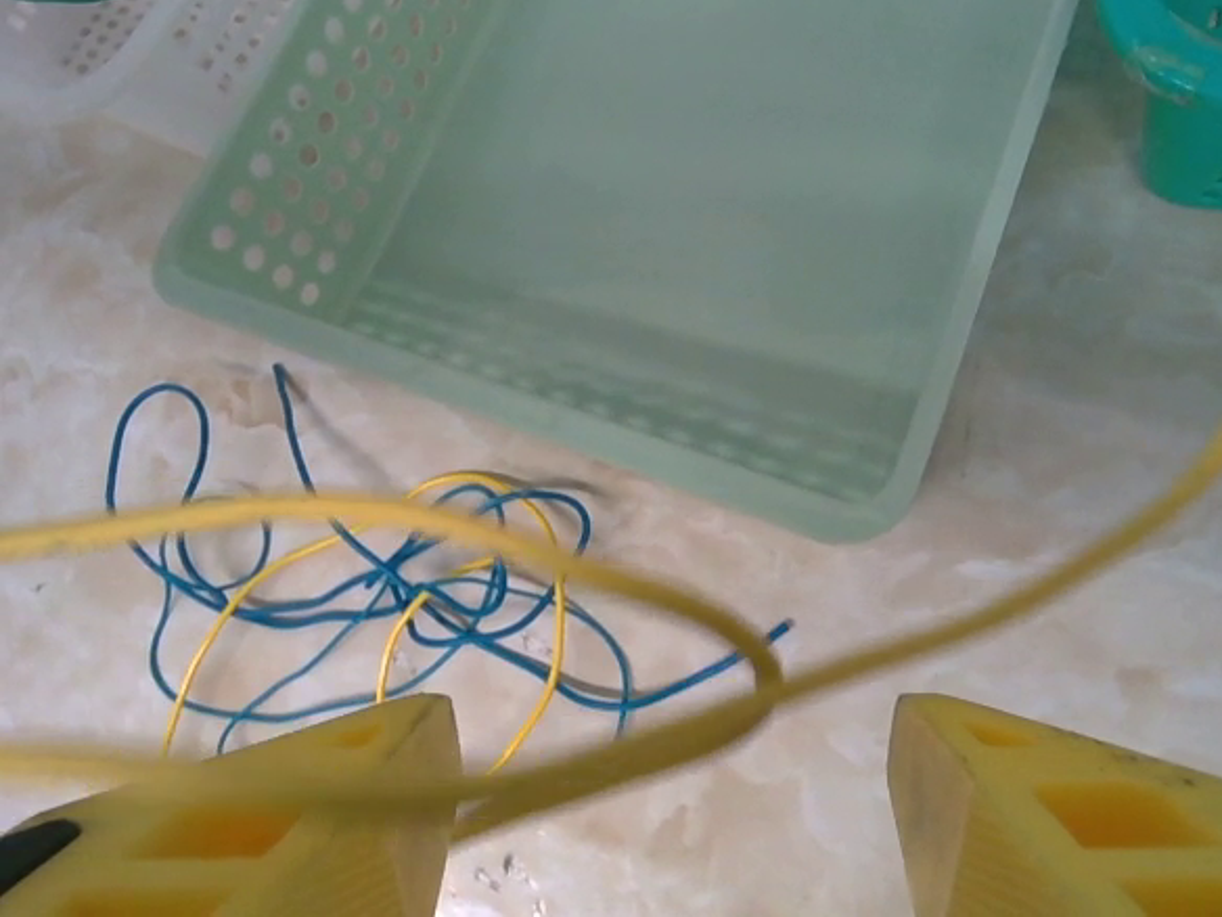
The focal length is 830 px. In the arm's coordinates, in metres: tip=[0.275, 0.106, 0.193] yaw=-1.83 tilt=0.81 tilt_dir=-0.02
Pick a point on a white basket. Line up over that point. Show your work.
White basket: at (164, 57)
Going straight down, the gripper lands at: (813, 715)
Offset right in the picture ≈ -0.195 m
Offset up in the picture ≈ 0.211 m
Picture right, in the arm's axes = (cos(yaw), sin(yaw)) = (cos(-1.83), sin(-1.83)) = (-0.256, -0.967)
Picture up, in the arm's axes = (-sin(yaw), cos(yaw)) = (0.967, -0.256)
Move = offset right × picture right + offset up × picture up = -0.195 × (-0.256, -0.967) + 0.211 × (0.967, -0.256) = (0.254, 0.135) m
Goal = tip + move = (0.275, 0.106) + (0.254, 0.135) = (0.529, 0.241) m
Distance to move = √(0.254² + 0.135²) = 0.288 m
Lined up before the move (within 0.02 m)? 0.288 ≥ 0.02, so no
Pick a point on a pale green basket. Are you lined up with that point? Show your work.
Pale green basket: at (643, 189)
Going straight down, the gripper lands at: (813, 715)
Offset right in the picture ≈ -0.054 m
Offset up in the picture ≈ 0.199 m
Picture right, in the arm's axes = (cos(yaw), sin(yaw)) = (cos(-1.83), sin(-1.83)) = (-0.256, -0.967)
Picture up, in the arm's axes = (-sin(yaw), cos(yaw)) = (0.967, -0.256)
Move = offset right × picture right + offset up × picture up = -0.054 × (-0.256, -0.967) + 0.199 × (0.967, -0.256) = (0.206, 0.001) m
Goal = tip + move = (0.275, 0.106) + (0.206, 0.001) = (0.481, 0.107) m
Distance to move = √(0.206² + 0.001²) = 0.206 m
Lined up (within 0.02 m)? 0.206 ≥ 0.02, so no
